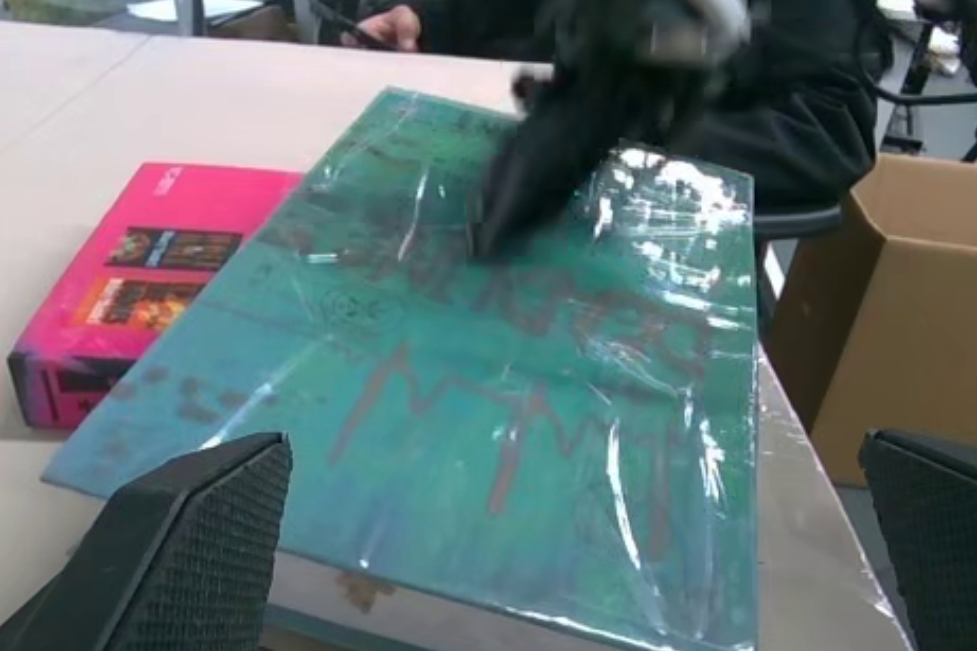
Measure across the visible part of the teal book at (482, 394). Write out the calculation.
Real size ≈ 16.3 cm
Endpoints: (184, 313), (754, 468)
Apparent size = √((754 - 184)² + (468 - 313)²) = 591 px
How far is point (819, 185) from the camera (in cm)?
83.9
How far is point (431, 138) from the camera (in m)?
0.34
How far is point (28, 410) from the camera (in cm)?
26.3
